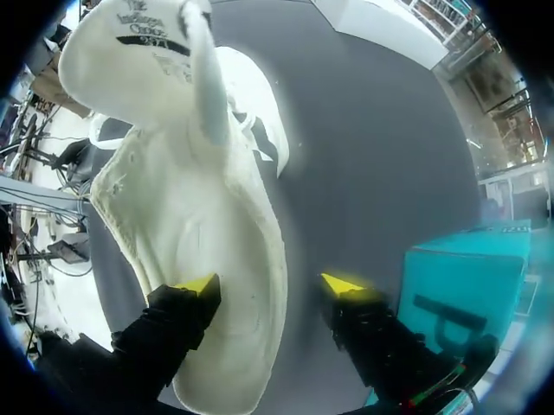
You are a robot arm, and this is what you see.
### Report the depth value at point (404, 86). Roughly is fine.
20 centimetres

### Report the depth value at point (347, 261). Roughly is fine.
17 centimetres

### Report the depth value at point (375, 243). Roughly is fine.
17 centimetres

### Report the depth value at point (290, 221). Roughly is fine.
17 centimetres

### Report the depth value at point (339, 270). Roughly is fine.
16 centimetres

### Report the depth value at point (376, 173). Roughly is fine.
18 centimetres

